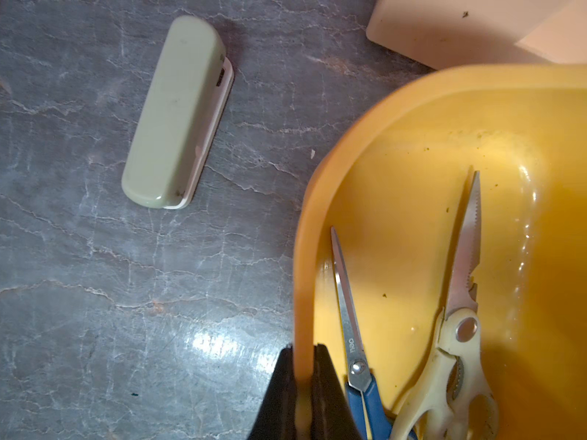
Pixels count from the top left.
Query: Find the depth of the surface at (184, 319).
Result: approximately 18.0 cm
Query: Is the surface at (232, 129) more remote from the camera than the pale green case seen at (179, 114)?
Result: yep
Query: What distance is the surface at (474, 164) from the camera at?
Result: approximately 13.5 cm
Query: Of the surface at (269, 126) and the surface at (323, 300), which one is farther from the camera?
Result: the surface at (269, 126)
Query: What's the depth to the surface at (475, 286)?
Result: approximately 15.1 cm
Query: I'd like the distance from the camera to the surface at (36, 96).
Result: approximately 17.9 cm
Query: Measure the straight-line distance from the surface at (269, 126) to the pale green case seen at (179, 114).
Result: approximately 6.1 cm
